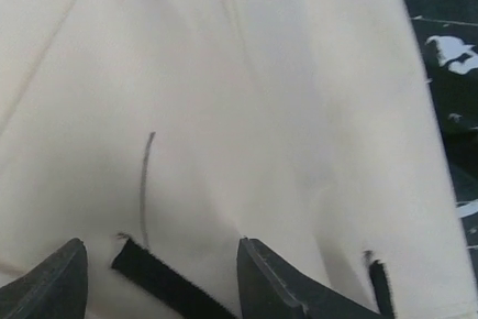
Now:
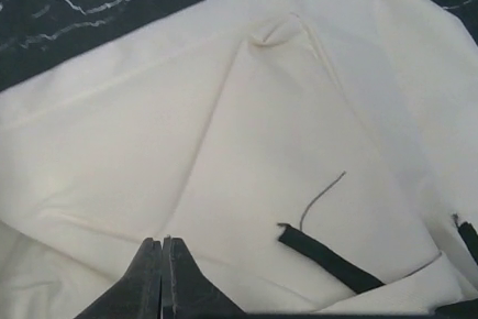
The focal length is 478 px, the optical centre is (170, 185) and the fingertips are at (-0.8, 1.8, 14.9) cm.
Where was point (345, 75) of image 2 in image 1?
[249, 25]
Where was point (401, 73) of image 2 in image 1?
[319, 38]
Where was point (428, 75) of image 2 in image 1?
[349, 48]
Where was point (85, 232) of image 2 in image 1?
out of view
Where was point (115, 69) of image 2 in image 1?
out of view
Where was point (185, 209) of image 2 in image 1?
out of view
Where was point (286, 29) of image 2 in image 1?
out of view
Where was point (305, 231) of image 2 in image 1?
[152, 251]
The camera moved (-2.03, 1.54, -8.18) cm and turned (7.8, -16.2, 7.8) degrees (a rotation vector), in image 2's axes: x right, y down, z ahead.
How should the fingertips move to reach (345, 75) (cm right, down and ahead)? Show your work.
Same point in image 1: (249, 25)
Lens distortion: small
Corrected for the turn = (249, 25) rotated by (-7.8, 16.2, -7.8) degrees = (372, 66)
Parallax in x = 372 - 345 = 27 px
Pixels from centre = 372 - 170 = 202 px
Depth = (focal length * move right - pixels from centre * move ahead) / parallax = (478 * (-2.03) - 202 * (-8.18)) / 27 = (-970.34 - (-1652.36)) / 27 = 682.02 / 27 = 25.3 cm
Right of the camera = (x - centre x) * depth / focal length = (345 - 170) * 25.3 / 478 = 9.3 cm
Down from the camera = (y - centre y) * depth / focal length = (75 - 185) * 25.3 / 478 = -5.8 cm
From the fingertips = (right, down, depth) - fingertips = (9.3, -5.8, 25.3) - (-0.8, 1.8, 14.9) = (10.1, -7.6, 10.4) cm
Between the fingers? no
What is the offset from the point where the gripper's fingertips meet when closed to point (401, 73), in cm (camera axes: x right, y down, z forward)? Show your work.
Same point in image 1: (319, 38)
Lens distortion: small
Corrected for the turn = (319, 38) rotated by (-7.8, 16.2, -7.8) degrees = (456, 62)
Parallax in x = 456 - 401 = 55 px
Pixels from centre = 456 - 170 = 286 px
Depth = (focal length * move right - pixels from centre * move ahead) / parallax = (478 * (-2.03) - 286 * (-8.18)) / 55 = (-970.34 - (-2339.48)) / 55 = 1369.14 / 55 = 24.9 cm
Right of the camera ≈ 12.2 cm
Down from the camera ≈ -5.9 cm
From the fingertips = (right, down, depth) - fingertips = (12.2, -5.9, 24.9) - (-0.8, 1.8, 14.9) = (13.0, -7.7, 10.0) cm
Between the fingers? no
